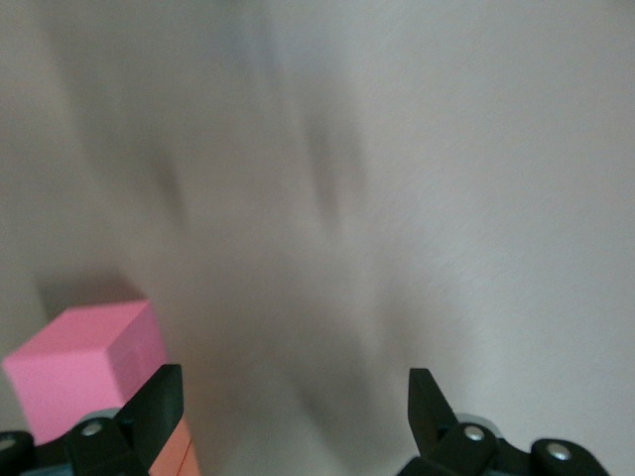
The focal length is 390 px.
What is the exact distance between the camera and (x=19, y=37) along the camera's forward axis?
215 millimetres

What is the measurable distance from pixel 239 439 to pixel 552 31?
0.34m

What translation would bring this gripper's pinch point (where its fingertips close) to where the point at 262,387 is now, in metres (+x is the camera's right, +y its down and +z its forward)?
(-0.032, 0.044, 0.116)

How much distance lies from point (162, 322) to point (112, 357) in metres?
0.06

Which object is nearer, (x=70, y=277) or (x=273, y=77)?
(x=273, y=77)

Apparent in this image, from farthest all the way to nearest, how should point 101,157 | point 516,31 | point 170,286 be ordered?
point 170,286
point 101,157
point 516,31

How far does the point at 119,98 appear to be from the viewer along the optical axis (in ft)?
0.73

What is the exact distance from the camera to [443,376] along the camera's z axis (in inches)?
10.73

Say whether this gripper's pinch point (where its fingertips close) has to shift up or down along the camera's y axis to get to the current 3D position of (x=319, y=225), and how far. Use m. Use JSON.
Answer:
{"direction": "up", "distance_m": 0.073}

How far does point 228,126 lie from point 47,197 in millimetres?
127

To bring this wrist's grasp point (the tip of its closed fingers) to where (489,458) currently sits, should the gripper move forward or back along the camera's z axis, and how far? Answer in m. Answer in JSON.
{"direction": "back", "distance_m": 0.069}

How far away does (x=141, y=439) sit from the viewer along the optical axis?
0.12 metres

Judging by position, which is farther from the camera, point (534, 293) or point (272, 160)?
point (534, 293)

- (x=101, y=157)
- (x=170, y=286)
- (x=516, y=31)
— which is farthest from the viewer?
(x=170, y=286)

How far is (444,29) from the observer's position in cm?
20.6

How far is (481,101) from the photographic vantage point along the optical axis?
217 millimetres

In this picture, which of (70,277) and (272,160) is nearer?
(272,160)

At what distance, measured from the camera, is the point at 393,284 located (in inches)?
9.93

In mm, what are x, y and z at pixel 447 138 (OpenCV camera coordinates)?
(74, -61, 224)

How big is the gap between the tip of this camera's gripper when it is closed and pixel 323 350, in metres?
0.11

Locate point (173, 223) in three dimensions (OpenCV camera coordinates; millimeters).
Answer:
(-94, -12, 245)

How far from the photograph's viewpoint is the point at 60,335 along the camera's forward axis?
23.0 cm

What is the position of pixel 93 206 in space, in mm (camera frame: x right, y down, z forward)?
(-144, -23, 243)

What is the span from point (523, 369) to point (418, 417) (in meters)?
0.17

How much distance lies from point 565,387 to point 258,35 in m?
0.31

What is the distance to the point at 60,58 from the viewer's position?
0.22 m
